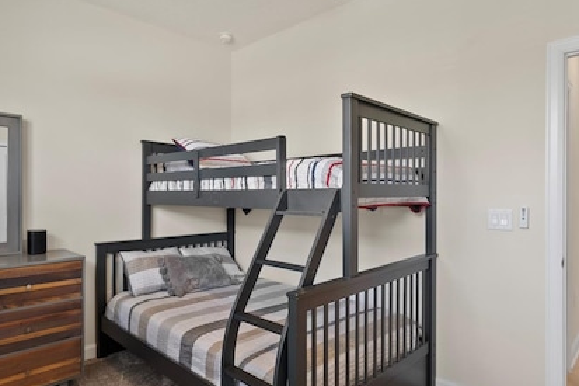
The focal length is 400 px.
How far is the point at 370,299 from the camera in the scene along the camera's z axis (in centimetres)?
259

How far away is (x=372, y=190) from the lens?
210 cm

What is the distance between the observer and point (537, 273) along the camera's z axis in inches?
97.9

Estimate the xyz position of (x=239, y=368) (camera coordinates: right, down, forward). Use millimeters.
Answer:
(-250, 825, 1892)

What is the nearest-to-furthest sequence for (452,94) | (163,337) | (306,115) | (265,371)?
(265,371) < (163,337) < (452,94) < (306,115)

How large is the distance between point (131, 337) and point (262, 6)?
2.71 m

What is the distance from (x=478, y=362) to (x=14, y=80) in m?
3.58

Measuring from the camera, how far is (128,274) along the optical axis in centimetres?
293

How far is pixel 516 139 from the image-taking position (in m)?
2.53

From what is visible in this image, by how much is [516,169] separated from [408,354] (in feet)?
4.13

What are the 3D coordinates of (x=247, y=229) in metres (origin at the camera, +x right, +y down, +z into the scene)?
(-0.44, 0.36, 3.91)

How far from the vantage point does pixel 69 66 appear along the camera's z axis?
2829mm

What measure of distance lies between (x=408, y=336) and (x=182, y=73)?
2.87 metres

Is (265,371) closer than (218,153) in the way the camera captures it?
Yes

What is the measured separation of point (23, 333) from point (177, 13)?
263cm

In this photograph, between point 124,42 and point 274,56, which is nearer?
point 124,42

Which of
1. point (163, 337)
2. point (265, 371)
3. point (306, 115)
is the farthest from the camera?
point (306, 115)

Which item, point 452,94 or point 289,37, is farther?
point 289,37

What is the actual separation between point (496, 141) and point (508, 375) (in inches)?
54.2

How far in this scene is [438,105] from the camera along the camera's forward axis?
9.21 ft

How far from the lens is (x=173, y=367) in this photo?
2246 millimetres

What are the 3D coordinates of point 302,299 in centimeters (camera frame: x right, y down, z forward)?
(4, 44, 170)

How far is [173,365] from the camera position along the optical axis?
2246 millimetres
